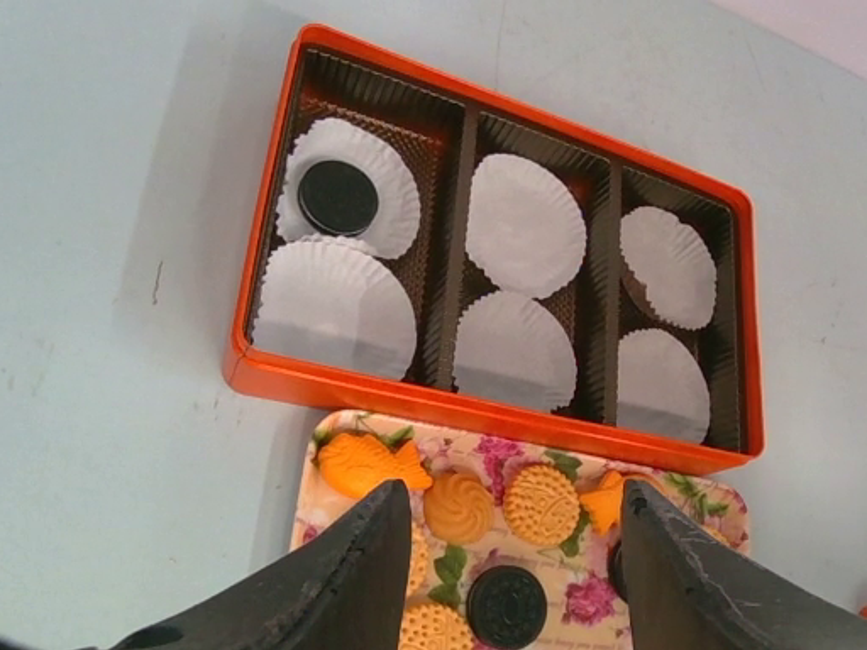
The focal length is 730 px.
Held up as a printed transparency and seen from its printed side, which side of the orange cookie at (541,498) would the fish-shaped cookie at (356,461) be on, left or right?
left
If I tell someone standing where the camera is to look right of the fish-shaped cookie at (356,461) to find the black cookie at (505,596), is that correct advice?
yes
